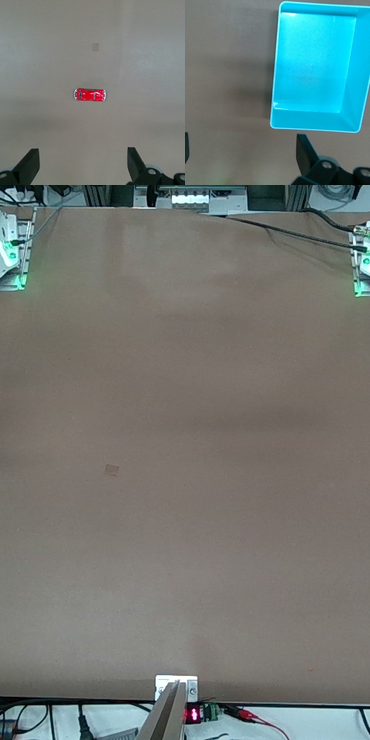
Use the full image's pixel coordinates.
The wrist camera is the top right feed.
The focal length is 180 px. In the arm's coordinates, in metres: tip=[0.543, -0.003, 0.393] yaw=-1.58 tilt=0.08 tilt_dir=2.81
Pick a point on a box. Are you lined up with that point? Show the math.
Box: at (368, 71)
Spot straight below the gripper: (254, 66)
Offset right in the picture ≈ 0.292 m
Offset up in the picture ≈ 0.001 m
Picture right, in the arm's axes = (cos(yaw), sin(yaw)) = (cos(-1.58), sin(-1.58)) = (-0.009, -1.000)
Picture up, in the arm's axes = (-sin(yaw), cos(yaw)) = (1.000, -0.009)
Move = offset right * picture right + offset up * picture up = 0.292 * (-0.009, -1.000) + 0.001 * (1.000, -0.009) = (-0.002, -0.292) m
Target = tip + move = (0.543, -0.003) + (-0.002, -0.292) = (0.541, -0.295) m
Distance to move = sqrt((-0.002)^2 + (-0.292)^2) = 0.292 m
Lined up (within 0.02 m)? 0.292 >= 0.02, so no
